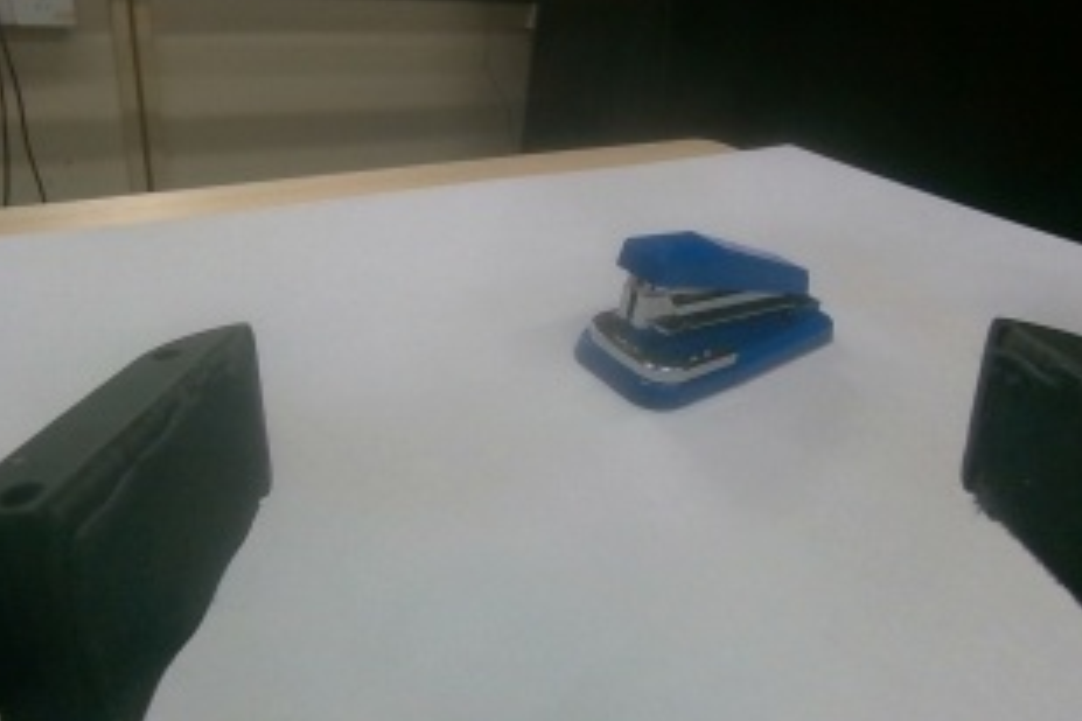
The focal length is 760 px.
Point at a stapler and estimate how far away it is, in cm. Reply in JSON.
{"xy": [716, 316], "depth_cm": 33.2}
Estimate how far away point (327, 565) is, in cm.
21.7
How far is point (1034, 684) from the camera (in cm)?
21.0
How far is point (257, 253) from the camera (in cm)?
38.9
